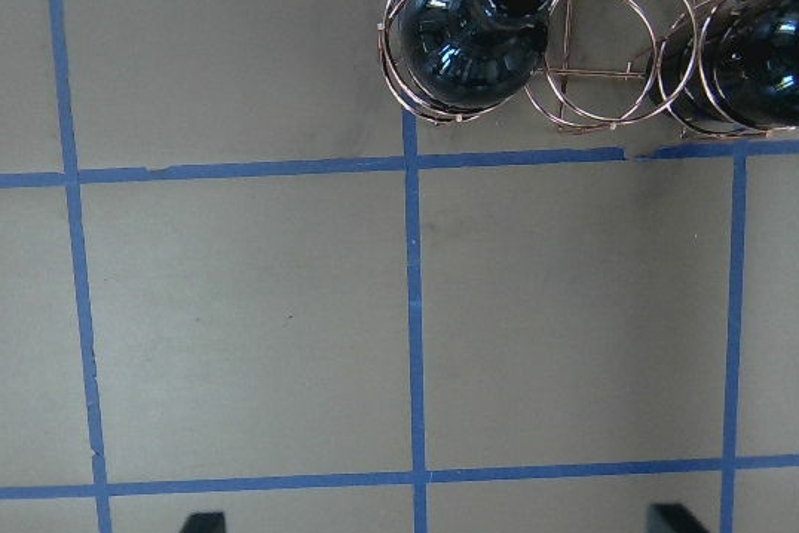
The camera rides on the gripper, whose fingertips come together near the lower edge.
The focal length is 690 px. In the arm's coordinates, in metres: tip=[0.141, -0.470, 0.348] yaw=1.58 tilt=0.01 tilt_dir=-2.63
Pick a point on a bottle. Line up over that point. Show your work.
Bottle: at (477, 58)
Going straight down, the gripper lands at: (400, 308)
Offset right in the image ≈ 0.032 m
Offset up in the image ≈ 0.140 m
Image right, in the arm's axes = (cos(yaw), sin(yaw)) = (cos(1.58), sin(1.58)) = (-0.009, 1.000)
Image up, in the arm's axes = (-sin(yaw), cos(yaw)) = (-1.000, -0.009)
Move = offset right * image right + offset up * image up = 0.032 * (-0.009, 1.000) + 0.140 * (-1.000, -0.009) = (-0.140, 0.031) m
New position = tip + move = (0.141, -0.470) + (-0.140, 0.031) = (0.001, -0.439) m
Length of the move = sqrt((-0.140)^2 + 0.031^2) = 0.143 m
Lined up before moving (within 0.02 m)? 0.143 >= 0.02, so no
